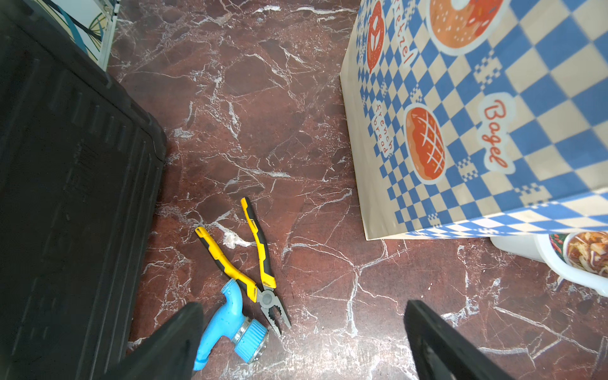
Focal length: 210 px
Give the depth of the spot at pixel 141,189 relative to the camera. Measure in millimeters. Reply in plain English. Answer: The z-distance from the camera to the spot at pixel 141,189 is 268 millimeters.
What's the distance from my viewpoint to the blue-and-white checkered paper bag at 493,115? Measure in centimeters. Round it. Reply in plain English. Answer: The blue-and-white checkered paper bag at 493,115 sits 10 centimeters from the camera.
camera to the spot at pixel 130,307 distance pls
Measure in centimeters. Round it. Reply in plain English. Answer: Measured from the camera, the spot at pixel 130,307 is 26 centimeters away.
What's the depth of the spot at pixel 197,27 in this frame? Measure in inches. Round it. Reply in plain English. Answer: The spot at pixel 197,27 lies at roughly 16 inches from the camera.
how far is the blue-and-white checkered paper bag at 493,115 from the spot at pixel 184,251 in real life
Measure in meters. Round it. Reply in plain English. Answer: A straight line from the spot at pixel 184,251 to the blue-and-white checkered paper bag at 493,115 would be 0.34 meters long.
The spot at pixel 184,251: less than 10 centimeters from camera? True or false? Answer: False.
